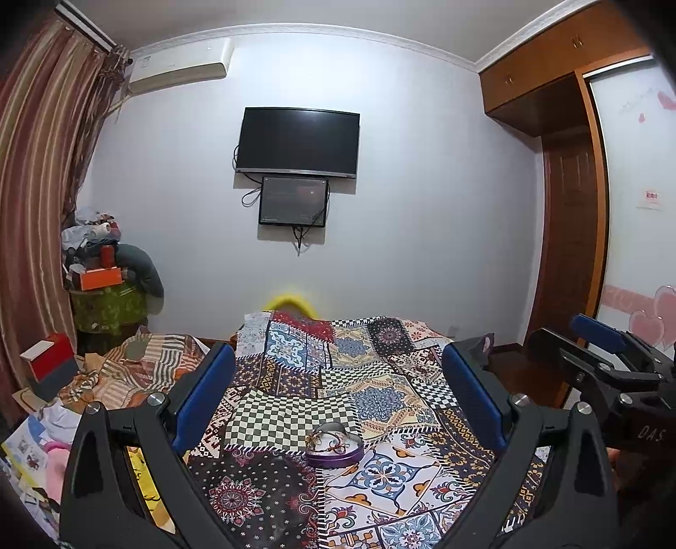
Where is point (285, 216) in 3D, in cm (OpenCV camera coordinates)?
(-31.2, -32.7, 146.8)

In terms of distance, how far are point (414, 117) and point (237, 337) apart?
171.6cm

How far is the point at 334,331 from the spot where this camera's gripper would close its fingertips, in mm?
886

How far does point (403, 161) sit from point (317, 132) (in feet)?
1.927

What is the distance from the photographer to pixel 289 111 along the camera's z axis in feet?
4.450

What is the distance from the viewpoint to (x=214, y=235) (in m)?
1.486

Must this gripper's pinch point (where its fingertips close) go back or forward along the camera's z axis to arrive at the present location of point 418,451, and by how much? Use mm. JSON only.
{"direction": "forward", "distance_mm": 221}

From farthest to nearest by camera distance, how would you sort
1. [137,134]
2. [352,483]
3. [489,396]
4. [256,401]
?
1. [137,134]
2. [256,401]
3. [352,483]
4. [489,396]

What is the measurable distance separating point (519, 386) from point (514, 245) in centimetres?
113.6

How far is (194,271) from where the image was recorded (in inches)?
59.10

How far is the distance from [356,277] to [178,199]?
1.279 meters

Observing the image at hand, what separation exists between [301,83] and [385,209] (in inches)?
40.78

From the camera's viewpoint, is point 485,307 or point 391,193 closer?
point 391,193

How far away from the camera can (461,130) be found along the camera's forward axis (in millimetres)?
1580

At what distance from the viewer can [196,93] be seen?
1286 millimetres

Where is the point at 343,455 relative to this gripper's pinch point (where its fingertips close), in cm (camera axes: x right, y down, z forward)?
(0.8, 26.3, 21.7)

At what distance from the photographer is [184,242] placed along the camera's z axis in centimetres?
145.9

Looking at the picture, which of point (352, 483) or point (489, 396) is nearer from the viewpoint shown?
point (489, 396)

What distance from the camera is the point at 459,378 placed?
102 millimetres

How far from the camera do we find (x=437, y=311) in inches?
70.54

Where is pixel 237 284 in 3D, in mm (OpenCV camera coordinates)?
(-645, 74, 1559)

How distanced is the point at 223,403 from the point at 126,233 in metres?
1.594

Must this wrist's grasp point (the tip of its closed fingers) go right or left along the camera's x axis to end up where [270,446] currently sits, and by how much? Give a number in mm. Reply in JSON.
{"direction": "left", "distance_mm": 124}

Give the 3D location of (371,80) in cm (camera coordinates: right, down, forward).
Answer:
(22.4, -133.7, 143.7)

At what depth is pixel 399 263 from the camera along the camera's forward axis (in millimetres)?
1683

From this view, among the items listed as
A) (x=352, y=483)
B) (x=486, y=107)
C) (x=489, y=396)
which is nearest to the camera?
(x=489, y=396)

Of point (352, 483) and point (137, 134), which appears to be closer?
point (352, 483)
